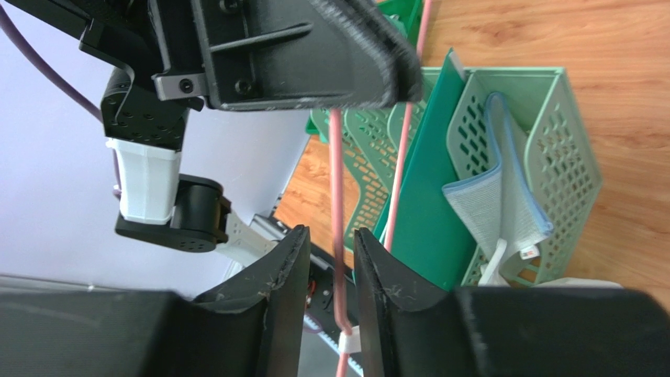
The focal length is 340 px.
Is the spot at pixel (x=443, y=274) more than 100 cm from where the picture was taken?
No
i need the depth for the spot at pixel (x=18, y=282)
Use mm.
694 mm
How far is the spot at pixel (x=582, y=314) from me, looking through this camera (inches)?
1.3 in
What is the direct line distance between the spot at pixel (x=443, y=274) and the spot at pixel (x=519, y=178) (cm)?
16.3 cm
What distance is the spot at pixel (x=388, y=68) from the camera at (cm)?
9.5 cm
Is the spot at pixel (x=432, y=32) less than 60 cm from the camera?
No
